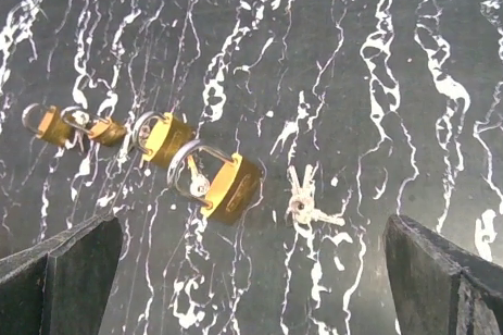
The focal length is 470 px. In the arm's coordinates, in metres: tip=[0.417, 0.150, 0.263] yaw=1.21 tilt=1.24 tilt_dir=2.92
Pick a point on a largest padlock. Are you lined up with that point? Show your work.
Largest padlock: at (224, 186)
Where the gripper would land if lowered straight down: (376, 287)
Gap right in the image ≈ -0.109 m
Gap up in the image ≈ 0.080 m
Image right, in the arm's axes = (cos(yaw), sin(yaw)) = (cos(1.21), sin(1.21)) = (0.353, 0.936)
Image up, in the arm's axes = (-sin(yaw), cos(yaw)) = (-0.936, 0.353)
Move = gap right × image right + gap up × image up = -0.109 × (0.353, 0.936) + 0.080 × (-0.936, 0.353) = (-0.113, -0.074) m
New position = tip + move = (0.417, 0.150) + (-0.113, -0.074) = (0.304, 0.076) m
Distance to move = √((-0.113)² + (-0.074)²) = 0.135 m
Lined up (within 0.02 m)? 0.135 ≥ 0.02, so no
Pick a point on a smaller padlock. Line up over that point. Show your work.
Smaller padlock: at (165, 136)
Where the gripper would land if lowered straight down: (376, 287)
Gap right in the image ≈ -0.170 m
Gap up in the image ≈ 0.134 m
Image right, in the arm's axes = (cos(yaw), sin(yaw)) = (cos(1.21), sin(1.21)) = (0.353, 0.936)
Image up, in the arm's axes = (-sin(yaw), cos(yaw)) = (-0.936, 0.353)
Move = gap right × image right + gap up × image up = -0.170 × (0.353, 0.936) + 0.134 × (-0.936, 0.353) = (-0.185, -0.112) m
New position = tip + move = (0.417, 0.150) + (-0.185, -0.112) = (0.232, 0.038) m
Distance to move = √((-0.185)² + (-0.112)²) = 0.216 m
Lined up before moving (within 0.02 m)? 0.216 ≥ 0.02, so no
